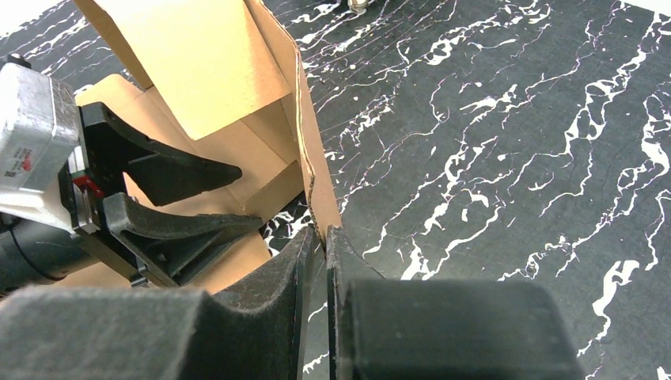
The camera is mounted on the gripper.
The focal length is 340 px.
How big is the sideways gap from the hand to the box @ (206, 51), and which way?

Left 48 millimeters.

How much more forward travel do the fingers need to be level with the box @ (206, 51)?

61 millimeters.

